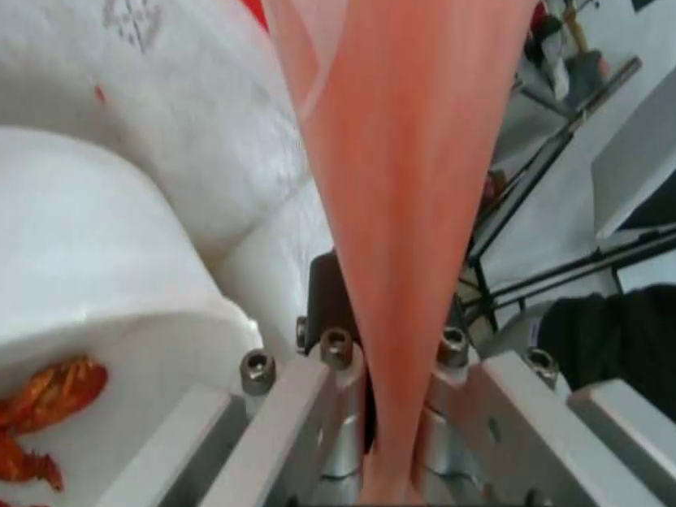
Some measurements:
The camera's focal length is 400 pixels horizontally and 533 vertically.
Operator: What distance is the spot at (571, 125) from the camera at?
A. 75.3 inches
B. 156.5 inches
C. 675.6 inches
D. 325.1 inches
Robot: A.
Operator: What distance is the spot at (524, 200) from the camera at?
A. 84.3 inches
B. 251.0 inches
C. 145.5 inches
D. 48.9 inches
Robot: A.
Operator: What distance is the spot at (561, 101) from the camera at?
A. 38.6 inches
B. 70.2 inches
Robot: B.
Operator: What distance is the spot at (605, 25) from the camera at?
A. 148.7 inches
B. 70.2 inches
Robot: B.
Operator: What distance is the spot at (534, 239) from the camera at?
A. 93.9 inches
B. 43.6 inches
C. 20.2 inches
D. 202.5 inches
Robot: A.
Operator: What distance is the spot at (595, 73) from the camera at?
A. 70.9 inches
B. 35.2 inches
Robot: A.
